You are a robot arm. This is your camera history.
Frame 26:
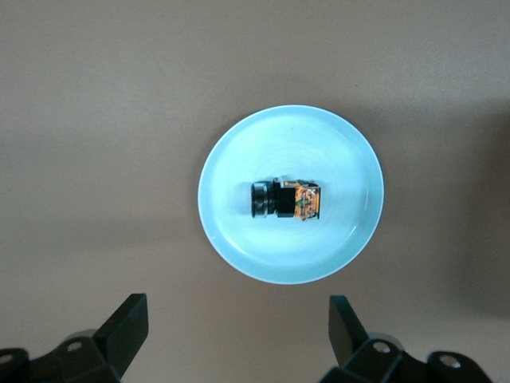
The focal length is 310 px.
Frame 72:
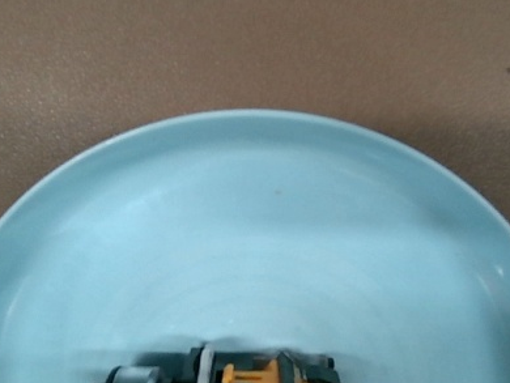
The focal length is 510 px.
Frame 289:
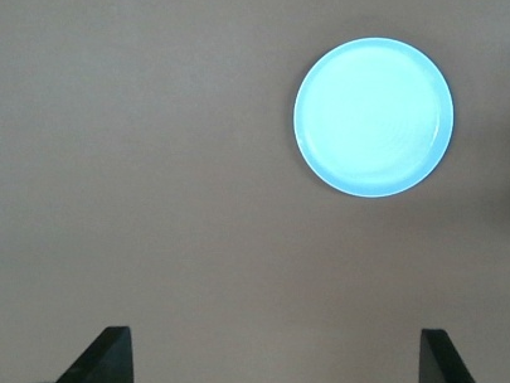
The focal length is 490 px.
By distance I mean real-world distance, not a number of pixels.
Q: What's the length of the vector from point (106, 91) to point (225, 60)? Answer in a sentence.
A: Point (225, 60) lies at a distance from point (106, 91) of about 15.3 centimeters.
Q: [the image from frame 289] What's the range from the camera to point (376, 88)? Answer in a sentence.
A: Point (376, 88) appears at a camera distance of 56.1 centimeters.
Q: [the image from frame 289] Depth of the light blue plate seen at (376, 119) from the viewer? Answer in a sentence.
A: The depth of the light blue plate seen at (376, 119) is 56.8 centimeters.
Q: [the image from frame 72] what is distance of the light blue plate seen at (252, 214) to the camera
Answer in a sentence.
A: The camera's distance to the light blue plate seen at (252, 214) comes out to 14.8 centimeters.
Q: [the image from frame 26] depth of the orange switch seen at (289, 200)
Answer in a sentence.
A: The orange switch seen at (289, 200) lies at roughly 29.6 centimeters from the camera.
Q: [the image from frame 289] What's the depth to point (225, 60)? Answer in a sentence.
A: Point (225, 60) is at a depth of 58.6 centimeters.
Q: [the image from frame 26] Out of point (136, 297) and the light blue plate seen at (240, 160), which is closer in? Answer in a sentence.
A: Of the light blue plate seen at (240, 160) and point (136, 297), the one nearer the lens is point (136, 297).
